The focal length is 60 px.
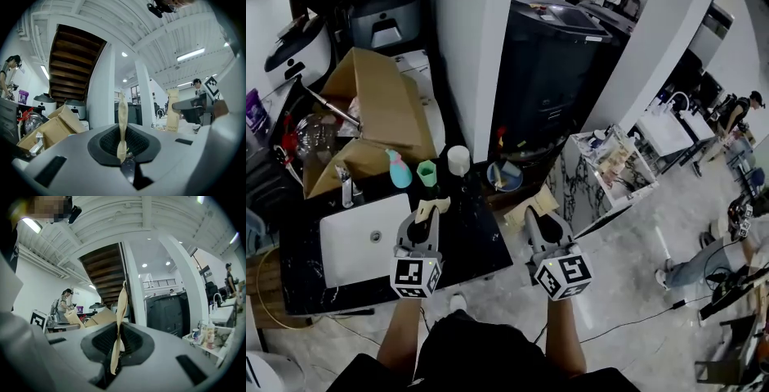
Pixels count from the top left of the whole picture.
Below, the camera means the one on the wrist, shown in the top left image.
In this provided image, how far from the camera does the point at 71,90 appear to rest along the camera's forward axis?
62.57 inches

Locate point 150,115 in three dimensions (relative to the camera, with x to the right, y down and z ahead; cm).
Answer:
(58.1, 40.5, 109.4)

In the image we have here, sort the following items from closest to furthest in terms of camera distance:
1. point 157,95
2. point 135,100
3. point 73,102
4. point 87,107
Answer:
point 73,102 < point 87,107 < point 157,95 < point 135,100

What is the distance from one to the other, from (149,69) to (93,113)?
2.545m

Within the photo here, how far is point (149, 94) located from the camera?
3.896 feet

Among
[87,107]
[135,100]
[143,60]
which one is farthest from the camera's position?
[135,100]

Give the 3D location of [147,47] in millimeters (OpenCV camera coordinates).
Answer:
(750, -1490, 1369)

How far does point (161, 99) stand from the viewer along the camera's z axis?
17.744ft

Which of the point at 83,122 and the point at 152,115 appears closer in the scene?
the point at 83,122

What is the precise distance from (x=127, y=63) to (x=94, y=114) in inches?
188.11

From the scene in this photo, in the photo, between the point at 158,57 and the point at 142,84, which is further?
the point at 158,57

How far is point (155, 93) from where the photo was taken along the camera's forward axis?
5959 millimetres

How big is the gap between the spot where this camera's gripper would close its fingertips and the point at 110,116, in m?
0.664

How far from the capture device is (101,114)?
34.26 inches

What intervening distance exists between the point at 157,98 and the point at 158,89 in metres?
0.979

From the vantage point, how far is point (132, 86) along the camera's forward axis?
790.3 cm

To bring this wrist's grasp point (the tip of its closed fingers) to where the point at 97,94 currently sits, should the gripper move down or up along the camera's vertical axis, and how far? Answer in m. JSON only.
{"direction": "up", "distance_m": 0.087}

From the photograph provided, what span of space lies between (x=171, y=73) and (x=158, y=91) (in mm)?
3388

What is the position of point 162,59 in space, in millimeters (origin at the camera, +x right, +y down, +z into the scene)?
(1564, -1433, 1770)

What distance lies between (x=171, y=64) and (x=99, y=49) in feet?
9.401

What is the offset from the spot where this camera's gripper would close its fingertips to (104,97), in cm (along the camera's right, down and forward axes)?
(-28.2, -3.7, 75.0)

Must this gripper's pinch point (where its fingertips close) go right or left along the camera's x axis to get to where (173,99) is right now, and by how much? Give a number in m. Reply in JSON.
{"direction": "right", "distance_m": 0.190}

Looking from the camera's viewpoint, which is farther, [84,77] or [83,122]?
[84,77]

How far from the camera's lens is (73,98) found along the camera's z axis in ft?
5.632

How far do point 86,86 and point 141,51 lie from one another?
2.154 metres

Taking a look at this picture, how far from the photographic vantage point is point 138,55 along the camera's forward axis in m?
1.485

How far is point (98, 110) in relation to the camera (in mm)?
971
